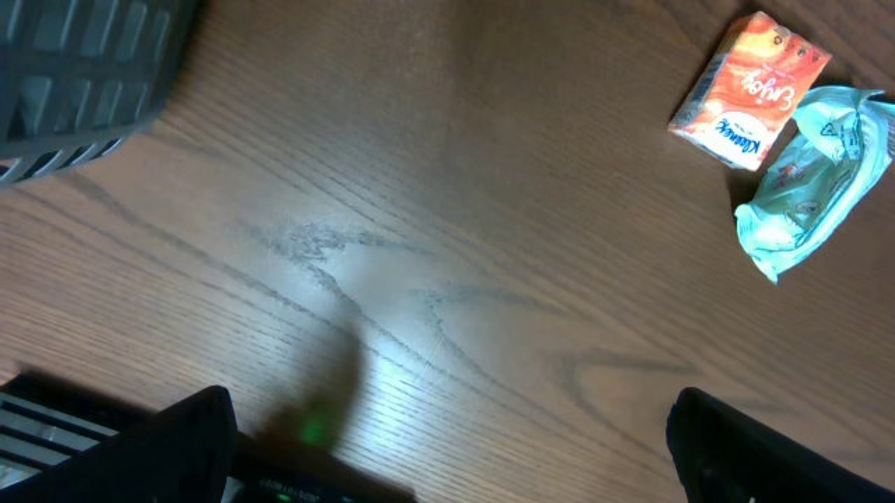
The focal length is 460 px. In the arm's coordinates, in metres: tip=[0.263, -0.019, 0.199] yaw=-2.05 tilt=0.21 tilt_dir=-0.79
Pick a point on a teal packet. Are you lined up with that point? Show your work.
Teal packet: pixel (831, 165)
Going straight down, the gripper lands at: (429, 219)
Gap right in the image ≈ 0.237 m
Gap up in the image ≈ 0.040 m
Image right, in the arm's axes = (cos(yaw), sin(yaw)) = (cos(-2.05), sin(-2.05)) = (-0.461, -0.887)
Image up, in the arm's axes = (-sin(yaw), cos(yaw)) = (0.887, -0.461)
Move = gap right × image right + gap up × image up = 0.237 × (-0.461, -0.887) + 0.040 × (0.887, -0.461) = (-0.074, -0.229) m
Goal = tip + move = (0.263, -0.019) + (-0.074, -0.229) = (0.189, -0.248) m
Length of the move = √((-0.074)² + (-0.229)²) = 0.241 m
Lined up (within 0.02 m)? 0.241 ≥ 0.02, so no
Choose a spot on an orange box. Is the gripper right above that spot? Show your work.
Orange box: pixel (765, 64)
Going straight down, the gripper lands at: (429, 219)
Gap right in the image ≈ 0.189 m
Gap up in the image ≈ 0.095 m
Image right, in the arm's axes = (cos(yaw), sin(yaw)) = (cos(-2.05), sin(-2.05)) = (-0.461, -0.887)
Image up, in the arm's axes = (-sin(yaw), cos(yaw)) = (0.887, -0.461)
Move = gap right × image right + gap up × image up = 0.189 × (-0.461, -0.887) + 0.095 × (0.887, -0.461) = (-0.003, -0.211) m
Goal = tip + move = (0.263, -0.019) + (-0.003, -0.211) = (0.260, -0.230) m
Length of the move = √((-0.003)² + (-0.211)²) = 0.211 m
Lined up (within 0.02 m)? 0.211 ≥ 0.02, so no
